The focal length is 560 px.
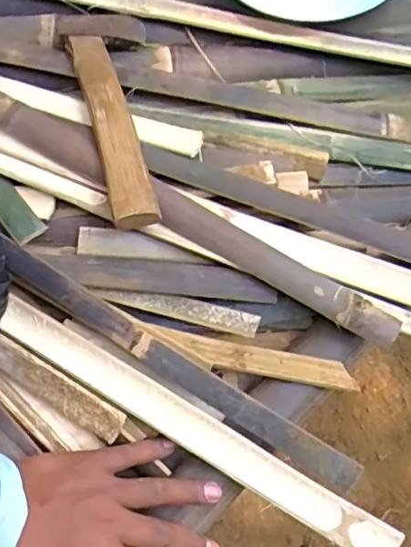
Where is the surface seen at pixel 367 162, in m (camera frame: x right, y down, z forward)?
(0.153, -0.105, 0.540)

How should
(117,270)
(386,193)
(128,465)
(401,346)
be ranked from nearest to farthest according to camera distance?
(128,465) < (117,270) < (386,193) < (401,346)

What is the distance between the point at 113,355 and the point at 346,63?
384 millimetres

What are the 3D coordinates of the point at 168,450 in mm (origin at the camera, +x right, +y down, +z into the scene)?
(-28, 136, 433)

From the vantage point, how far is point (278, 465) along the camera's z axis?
0.42 meters

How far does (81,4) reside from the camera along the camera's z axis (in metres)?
0.59

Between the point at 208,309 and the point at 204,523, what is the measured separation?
0.17 metres

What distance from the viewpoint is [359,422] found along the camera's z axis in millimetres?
1111

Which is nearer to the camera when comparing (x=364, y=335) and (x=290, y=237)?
(x=364, y=335)

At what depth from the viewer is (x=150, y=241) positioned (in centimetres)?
47.1

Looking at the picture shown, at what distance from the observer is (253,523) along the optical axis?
1039 mm

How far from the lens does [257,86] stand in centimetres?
57.2

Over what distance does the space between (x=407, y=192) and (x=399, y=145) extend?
0.150 feet

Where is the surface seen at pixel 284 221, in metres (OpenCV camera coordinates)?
(0.069, -0.045, 0.493)

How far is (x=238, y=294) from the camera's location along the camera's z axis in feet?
1.54

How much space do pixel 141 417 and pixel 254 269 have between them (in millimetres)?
149

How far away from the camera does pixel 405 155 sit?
0.54 m

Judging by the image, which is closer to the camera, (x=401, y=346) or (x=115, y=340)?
(x=115, y=340)

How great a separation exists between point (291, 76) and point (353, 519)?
42.0 centimetres

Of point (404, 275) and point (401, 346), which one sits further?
point (401, 346)

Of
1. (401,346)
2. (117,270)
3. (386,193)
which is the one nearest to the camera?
(117,270)

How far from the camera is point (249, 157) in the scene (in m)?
0.52

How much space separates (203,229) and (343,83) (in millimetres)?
236
